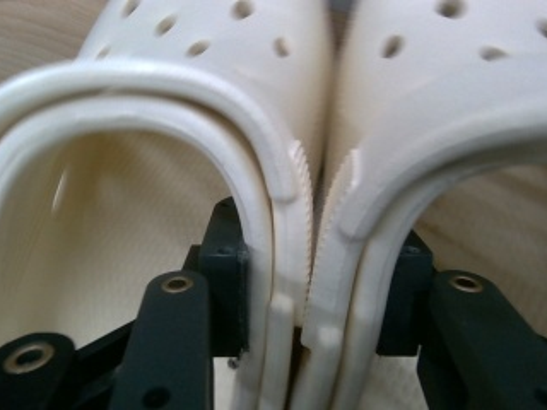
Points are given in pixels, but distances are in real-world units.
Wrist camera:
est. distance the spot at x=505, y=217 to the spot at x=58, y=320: 193 mm
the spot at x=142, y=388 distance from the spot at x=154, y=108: 55 mm
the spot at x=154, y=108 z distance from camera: 79 mm
